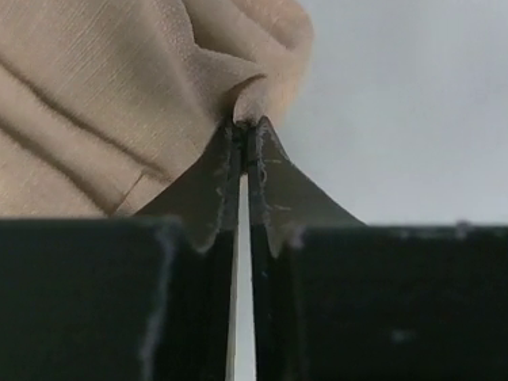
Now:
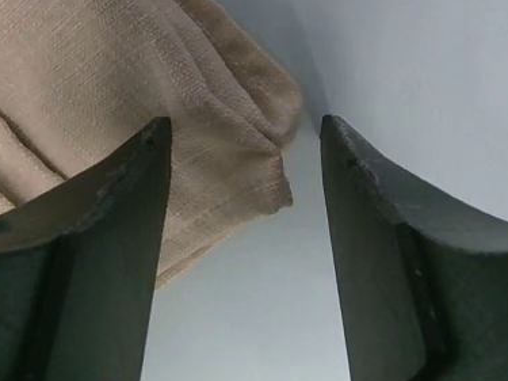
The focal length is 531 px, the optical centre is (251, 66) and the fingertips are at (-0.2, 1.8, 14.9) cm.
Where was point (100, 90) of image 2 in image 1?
[114, 43]
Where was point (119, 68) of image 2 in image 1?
[127, 17]
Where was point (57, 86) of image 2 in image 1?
[72, 45]
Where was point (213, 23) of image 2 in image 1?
out of view
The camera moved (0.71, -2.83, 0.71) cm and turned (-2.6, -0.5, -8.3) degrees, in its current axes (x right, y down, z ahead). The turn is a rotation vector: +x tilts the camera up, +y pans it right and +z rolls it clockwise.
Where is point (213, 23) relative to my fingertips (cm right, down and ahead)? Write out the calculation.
Match in image 1: out of view, so can't triangulate
Estimated depth ~ 15.0 cm
Right of the camera = (x - centre x) * depth / focal length = (213 - 251) * 15.0 / 531 = -1.1 cm
Down from the camera = (y - centre y) * depth / focal length = (23 - 66) * 15.0 / 531 = -1.2 cm
From the fingertips = (right, down, depth) - fingertips = (-1.1, -1.2, 15.0) - (-0.2, 1.8, 14.9) = (-0.9, -3.0, 0.1) cm
If I closed now, would that point be between the fingertips? no
